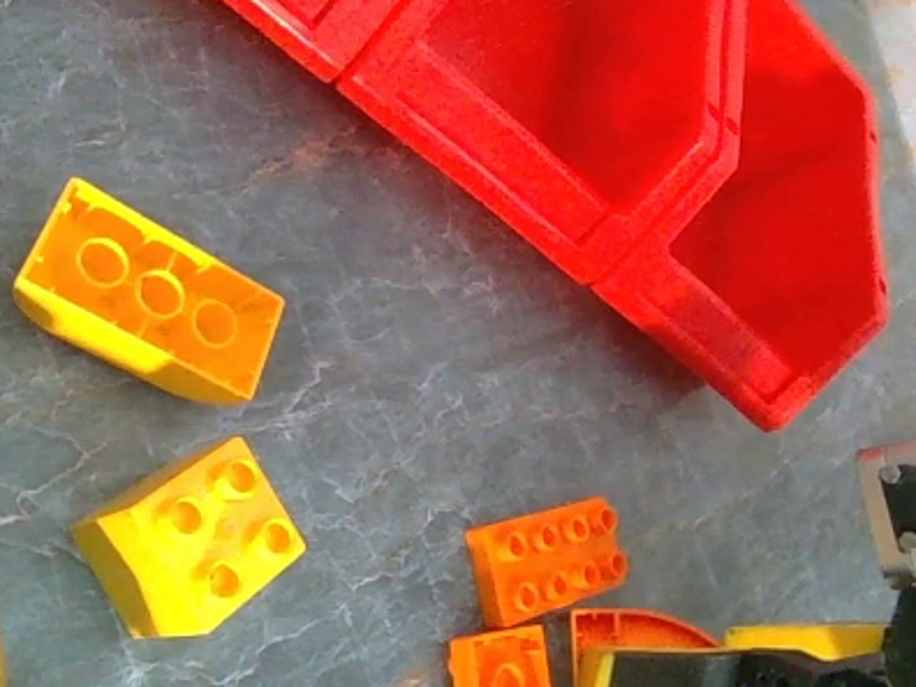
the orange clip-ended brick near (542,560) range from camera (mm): 302
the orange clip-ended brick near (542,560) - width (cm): 3
